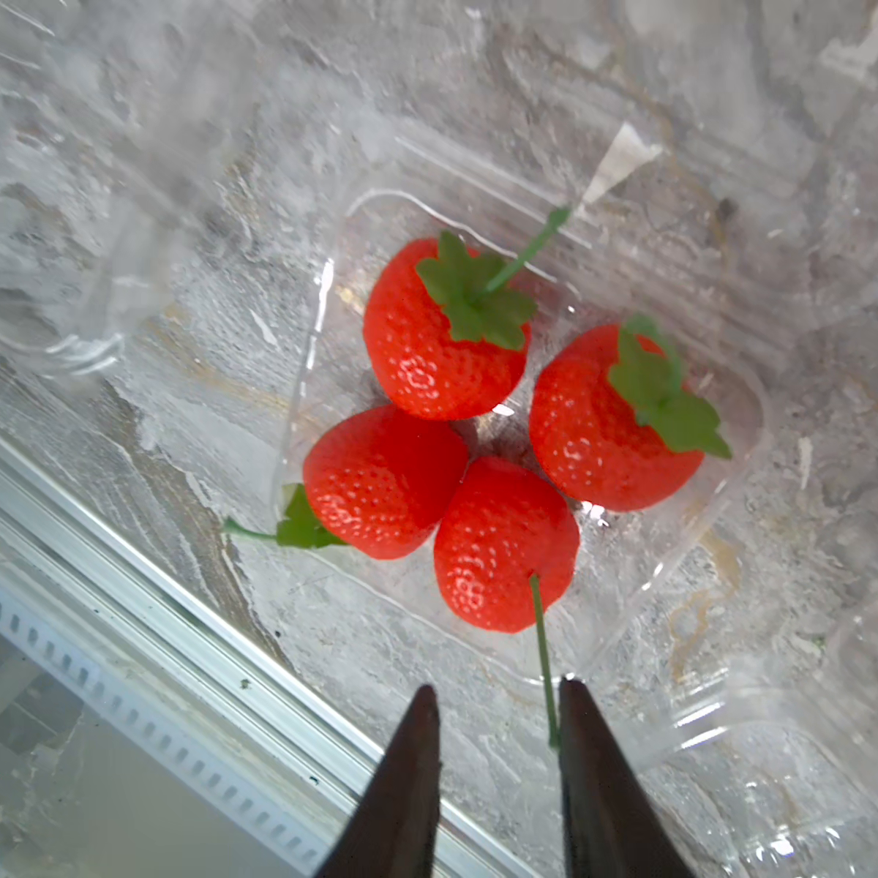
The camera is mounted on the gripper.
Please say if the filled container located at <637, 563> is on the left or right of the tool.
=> Right.
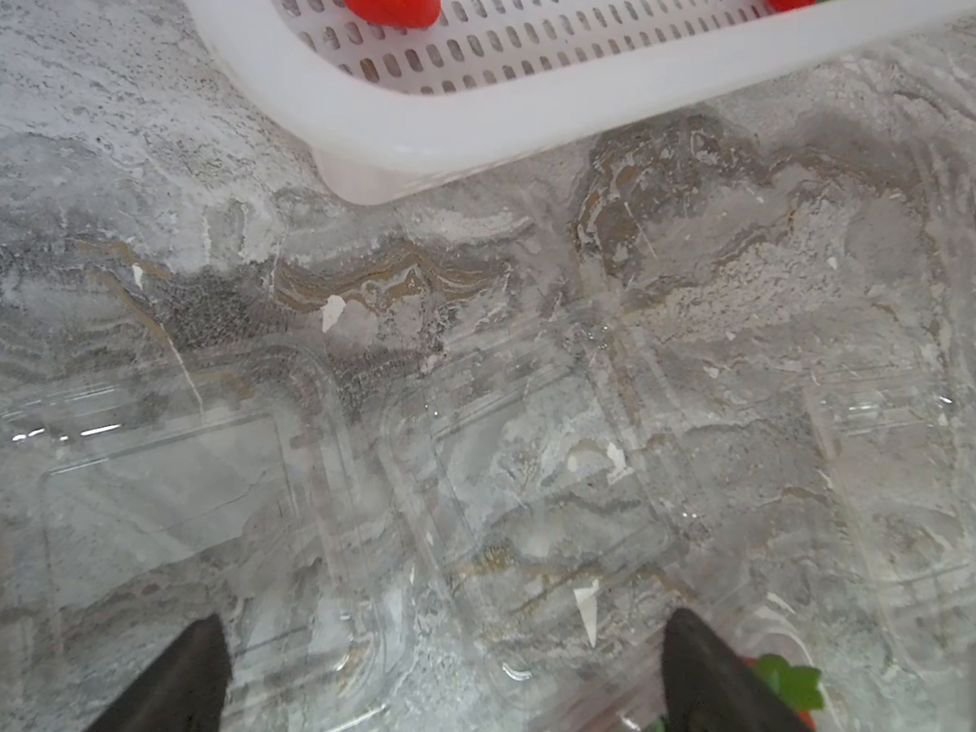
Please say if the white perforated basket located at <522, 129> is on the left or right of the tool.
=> Right.
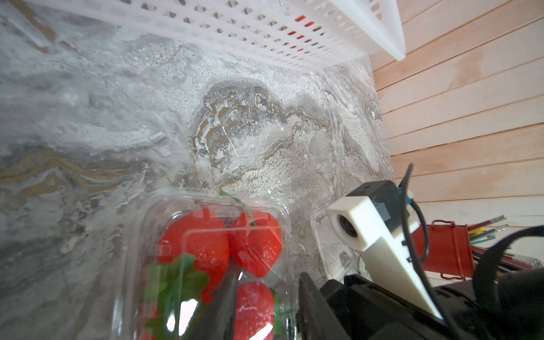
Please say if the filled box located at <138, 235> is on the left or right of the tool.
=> Left.
